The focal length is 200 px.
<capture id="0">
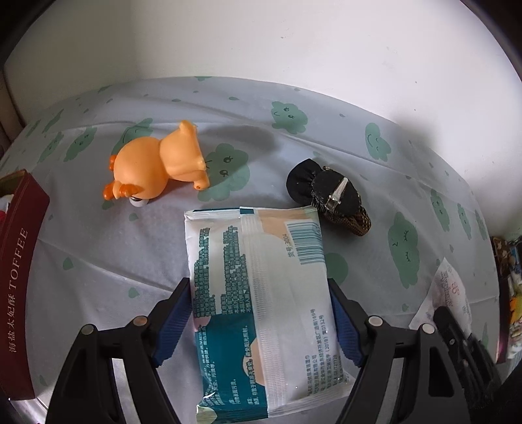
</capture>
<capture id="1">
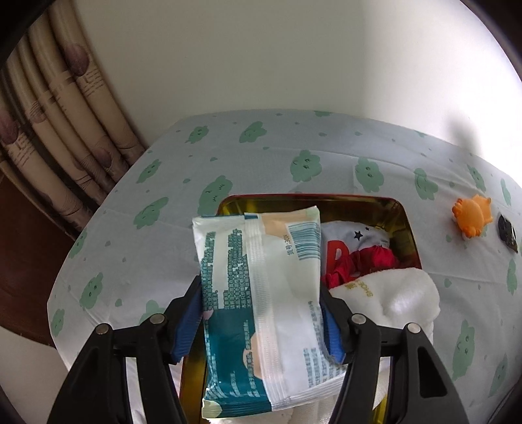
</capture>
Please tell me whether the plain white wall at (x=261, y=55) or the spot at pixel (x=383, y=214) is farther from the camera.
plain white wall at (x=261, y=55)
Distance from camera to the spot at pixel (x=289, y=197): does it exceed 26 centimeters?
no
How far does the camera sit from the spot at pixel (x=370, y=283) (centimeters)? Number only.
10.8
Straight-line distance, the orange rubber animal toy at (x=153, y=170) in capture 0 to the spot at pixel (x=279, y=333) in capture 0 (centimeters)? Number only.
12.3
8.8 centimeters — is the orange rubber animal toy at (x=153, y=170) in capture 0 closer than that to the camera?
no
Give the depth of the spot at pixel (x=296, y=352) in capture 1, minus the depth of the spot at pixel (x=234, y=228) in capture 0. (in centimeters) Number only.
-3.5
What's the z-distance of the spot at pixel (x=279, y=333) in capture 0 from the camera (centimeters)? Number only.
8.1
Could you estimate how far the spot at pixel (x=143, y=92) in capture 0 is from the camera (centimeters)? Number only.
22.0
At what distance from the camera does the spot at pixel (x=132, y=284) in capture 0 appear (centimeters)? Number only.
11.0
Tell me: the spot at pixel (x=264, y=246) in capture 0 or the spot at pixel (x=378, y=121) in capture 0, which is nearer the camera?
spot at pixel (x=264, y=246) in capture 0
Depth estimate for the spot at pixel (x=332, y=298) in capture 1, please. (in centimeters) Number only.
9.2
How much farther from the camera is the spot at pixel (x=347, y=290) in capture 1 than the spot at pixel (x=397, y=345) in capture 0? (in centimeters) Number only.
5.8
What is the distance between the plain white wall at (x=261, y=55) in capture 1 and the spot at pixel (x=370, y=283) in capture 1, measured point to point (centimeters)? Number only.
39.7
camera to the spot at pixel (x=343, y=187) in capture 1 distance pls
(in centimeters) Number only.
23.6
